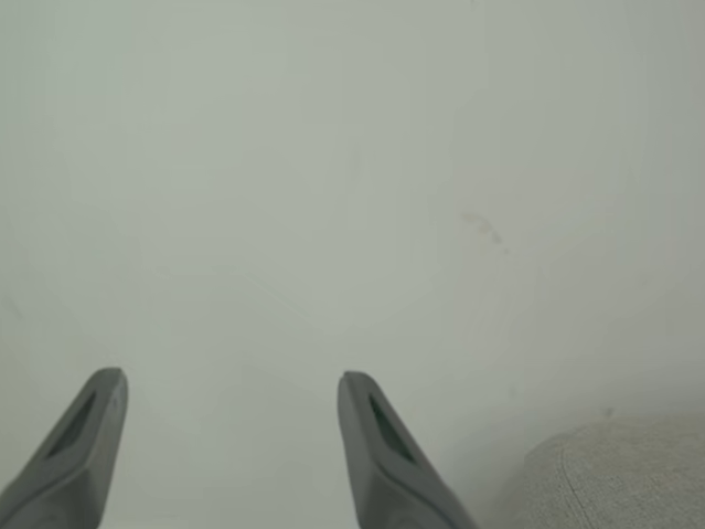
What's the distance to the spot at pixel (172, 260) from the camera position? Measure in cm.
That's 43.0 centimeters.
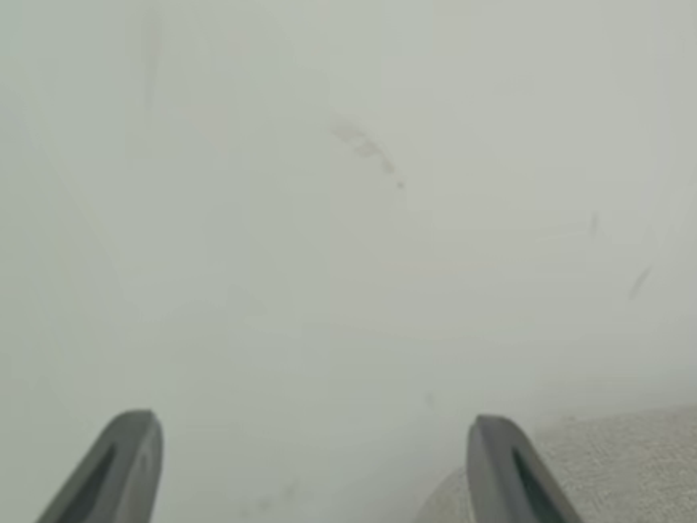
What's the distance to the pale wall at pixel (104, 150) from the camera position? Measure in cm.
That's 37.8 centimeters.
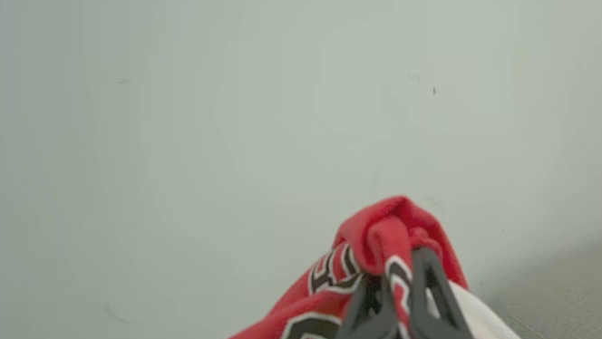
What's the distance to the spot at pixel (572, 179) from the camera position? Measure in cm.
That's 72.5 centimeters.
